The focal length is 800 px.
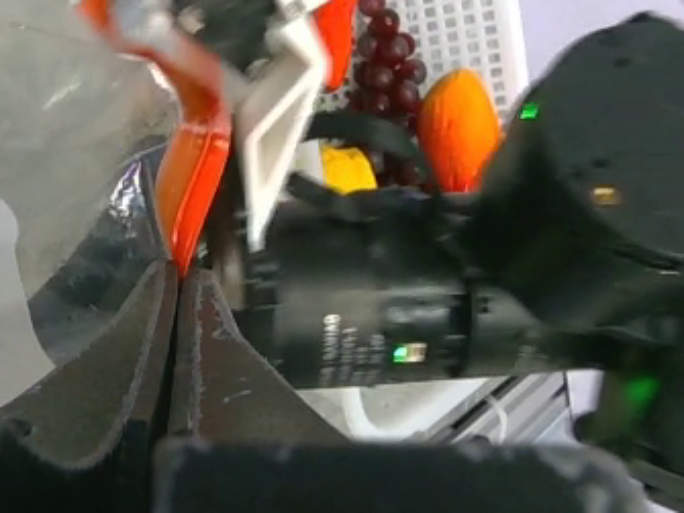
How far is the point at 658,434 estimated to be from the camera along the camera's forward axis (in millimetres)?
231

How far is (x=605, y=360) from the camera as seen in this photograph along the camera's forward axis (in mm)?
243

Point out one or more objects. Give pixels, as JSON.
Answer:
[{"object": "zipper", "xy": [190, 174]}]

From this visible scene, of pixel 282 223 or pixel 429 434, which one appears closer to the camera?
pixel 282 223

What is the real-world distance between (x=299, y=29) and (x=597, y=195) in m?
0.072

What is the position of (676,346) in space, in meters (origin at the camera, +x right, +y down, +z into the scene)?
(0.085, 0.023, 0.224)

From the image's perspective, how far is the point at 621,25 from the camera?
0.183 metres

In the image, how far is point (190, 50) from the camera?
175 mm

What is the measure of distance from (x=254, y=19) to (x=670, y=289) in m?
0.104

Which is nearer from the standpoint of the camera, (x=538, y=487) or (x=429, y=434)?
(x=538, y=487)

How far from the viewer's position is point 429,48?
24.07 inches

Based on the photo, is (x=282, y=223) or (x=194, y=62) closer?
(x=194, y=62)

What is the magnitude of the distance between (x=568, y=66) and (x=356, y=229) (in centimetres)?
7.3

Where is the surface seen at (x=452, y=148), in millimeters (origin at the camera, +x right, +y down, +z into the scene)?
(73, -74, 556)

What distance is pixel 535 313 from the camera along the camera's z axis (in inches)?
8.22

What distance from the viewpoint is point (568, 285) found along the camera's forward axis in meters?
0.189

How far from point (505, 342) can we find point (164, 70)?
11.8 centimetres

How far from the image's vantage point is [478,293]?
22.3cm
